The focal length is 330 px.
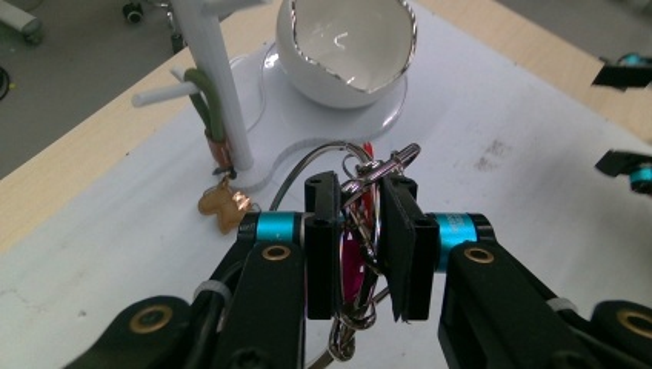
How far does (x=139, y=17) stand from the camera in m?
1.196

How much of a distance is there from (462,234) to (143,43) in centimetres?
138.7

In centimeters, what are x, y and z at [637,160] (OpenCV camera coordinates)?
(23.1, -1.7, 24.4)

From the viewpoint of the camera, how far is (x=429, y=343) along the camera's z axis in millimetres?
286

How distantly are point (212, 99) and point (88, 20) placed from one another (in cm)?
136.8

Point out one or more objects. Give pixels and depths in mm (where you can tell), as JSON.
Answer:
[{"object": "metal key ring", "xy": [375, 165]}, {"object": "gold charm", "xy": [222, 208], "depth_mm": 302}, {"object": "post", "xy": [209, 69], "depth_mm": 197}]

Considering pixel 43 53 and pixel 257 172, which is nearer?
pixel 257 172

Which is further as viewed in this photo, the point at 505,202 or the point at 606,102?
the point at 606,102

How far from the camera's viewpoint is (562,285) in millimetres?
318

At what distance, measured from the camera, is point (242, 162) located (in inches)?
12.11

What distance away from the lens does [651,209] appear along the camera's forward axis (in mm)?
360

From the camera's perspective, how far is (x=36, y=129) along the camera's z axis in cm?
101.9

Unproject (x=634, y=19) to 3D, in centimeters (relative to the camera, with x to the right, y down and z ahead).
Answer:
(138.9, -73.6, 148.9)

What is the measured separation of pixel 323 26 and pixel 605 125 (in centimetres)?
36.0

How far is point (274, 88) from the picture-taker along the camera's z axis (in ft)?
1.181

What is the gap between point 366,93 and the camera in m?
0.301

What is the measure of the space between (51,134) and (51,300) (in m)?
0.997

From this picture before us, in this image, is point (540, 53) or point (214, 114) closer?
point (214, 114)
